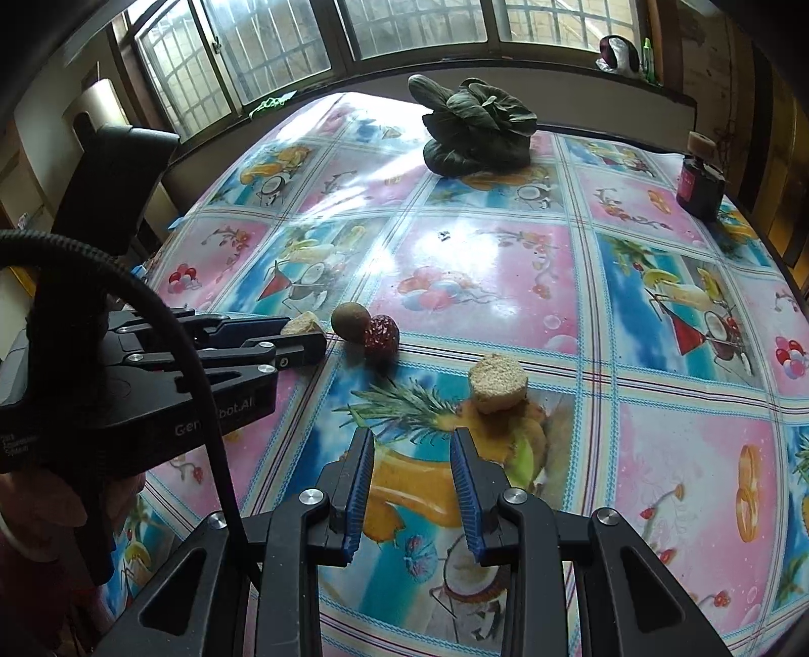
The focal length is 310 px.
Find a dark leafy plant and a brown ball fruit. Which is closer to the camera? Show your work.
Dark leafy plant: at (479, 129), depth ≈ 25.5 cm
Brown ball fruit: at (349, 318), depth ≈ 16.8 cm
Compare the depths: 16.8 < 25.5
Closer: brown ball fruit
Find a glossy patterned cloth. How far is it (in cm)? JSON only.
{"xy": [658, 336], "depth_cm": 14.0}
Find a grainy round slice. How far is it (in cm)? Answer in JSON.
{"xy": [498, 382], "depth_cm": 13.4}
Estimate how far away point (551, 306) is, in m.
0.168
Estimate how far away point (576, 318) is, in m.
0.160
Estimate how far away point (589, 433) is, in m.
0.124
